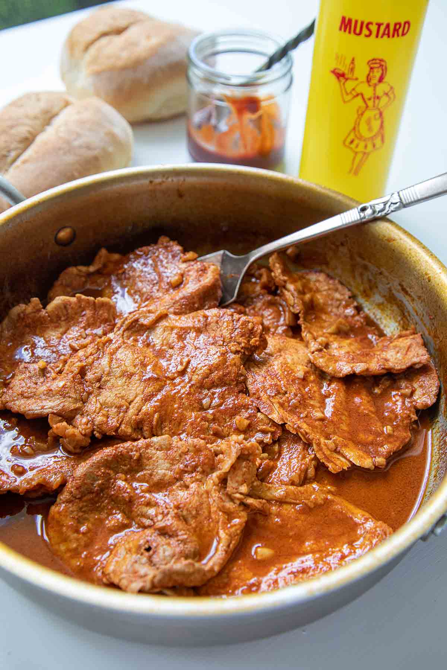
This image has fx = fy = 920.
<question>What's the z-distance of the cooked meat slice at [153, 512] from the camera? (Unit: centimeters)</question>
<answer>47.2 centimeters</answer>
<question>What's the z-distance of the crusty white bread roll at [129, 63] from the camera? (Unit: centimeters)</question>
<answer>68.4 centimeters</answer>
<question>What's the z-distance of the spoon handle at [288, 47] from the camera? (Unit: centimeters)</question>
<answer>64.0 centimeters</answer>
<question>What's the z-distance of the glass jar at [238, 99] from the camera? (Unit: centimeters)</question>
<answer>63.9 centimeters</answer>
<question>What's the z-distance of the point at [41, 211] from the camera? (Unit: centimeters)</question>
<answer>54.9 centimeters</answer>
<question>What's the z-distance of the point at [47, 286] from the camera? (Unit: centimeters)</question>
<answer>57.7 centimeters</answer>
